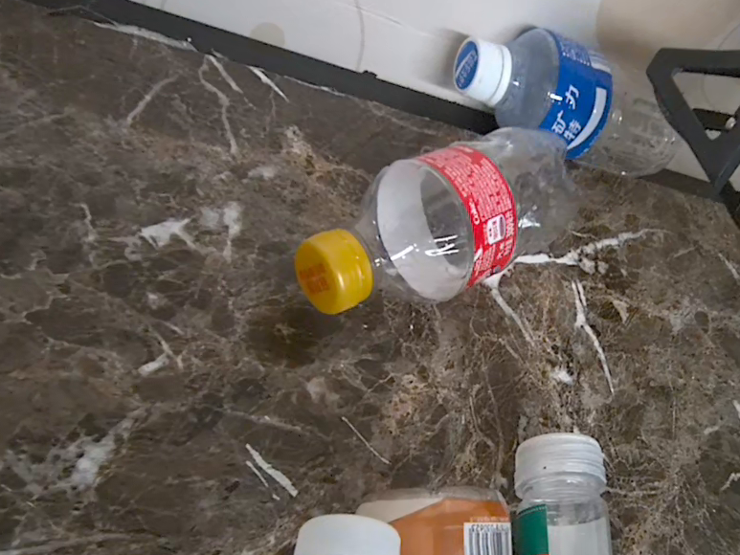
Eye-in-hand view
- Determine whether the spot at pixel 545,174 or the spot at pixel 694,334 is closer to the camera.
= spot at pixel 545,174
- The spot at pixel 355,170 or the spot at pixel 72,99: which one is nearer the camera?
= spot at pixel 72,99
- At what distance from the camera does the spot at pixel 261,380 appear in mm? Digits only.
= 273
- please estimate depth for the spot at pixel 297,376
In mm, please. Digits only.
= 280
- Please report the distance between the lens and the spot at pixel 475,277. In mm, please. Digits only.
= 294
